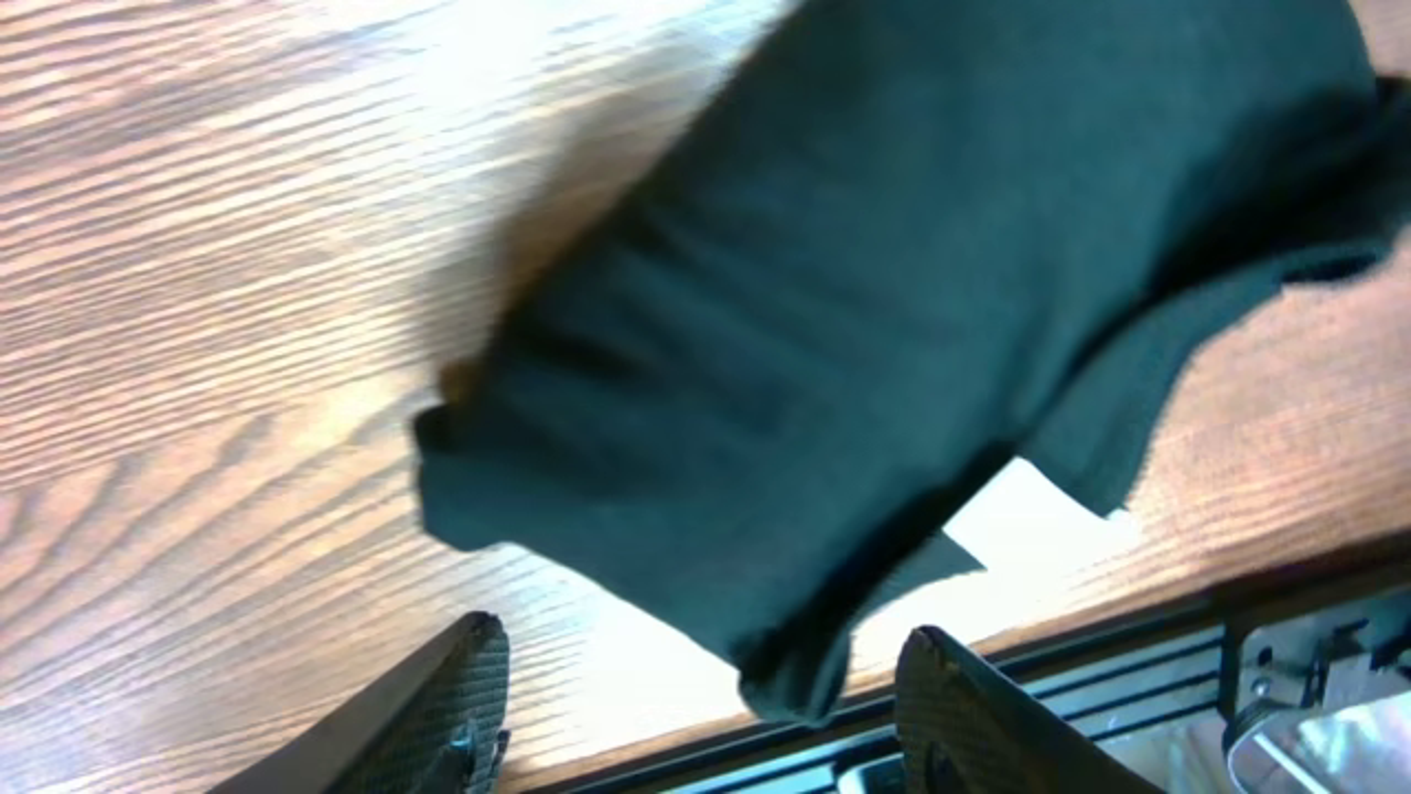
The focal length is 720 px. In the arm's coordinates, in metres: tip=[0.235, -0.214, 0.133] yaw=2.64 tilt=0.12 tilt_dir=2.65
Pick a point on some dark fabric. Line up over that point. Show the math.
Dark fabric: pixel (993, 190)
Spot straight below the gripper: (656, 354)
Offset right in the picture ≈ 0.090 m
Offset up in the picture ≈ 0.039 m
Picture right, in the arm's axes = (cos(yaw), sin(yaw)) = (cos(2.64), sin(2.64)) = (-0.877, 0.481)
Picture up, in the arm's axes = (-sin(yaw), cos(yaw)) = (-0.481, -0.877)
Move = offset right * picture right + offset up * picture up = 0.090 * (-0.877, 0.481) + 0.039 * (-0.481, -0.877) = (-0.098, 0.009) m
Goal = tip + move = (0.235, -0.214) + (-0.098, 0.009) = (0.137, -0.205) m
Length of the move = sqrt((-0.098)^2 + 0.009^2) = 0.098 m
Lined up before the move (within 0.02 m)? 0.098 >= 0.02, so no
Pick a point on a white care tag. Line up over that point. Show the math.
White care tag: pixel (1026, 530)
Spot straight below the gripper: (656, 354)
Offset right in the picture ≈ 0.145 m
Offset up in the picture ≈ -0.096 m
Picture right, in the arm's axes = (cos(yaw), sin(yaw)) = (cos(2.64), sin(2.64)) = (-0.877, 0.481)
Picture up, in the arm's axes = (-sin(yaw), cos(yaw)) = (-0.481, -0.877)
Move = offset right * picture right + offset up * picture up = 0.145 * (-0.877, 0.481) + (-0.096) * (-0.481, -0.877) = (-0.081, 0.154) m
Goal = tip + move = (0.235, -0.214) + (-0.081, 0.154) = (0.154, -0.060) m
Length of the move = sqrt((-0.081)^2 + 0.154^2) = 0.174 m
Lined up before the move (within 0.02 m)? 0.174 >= 0.02, so no
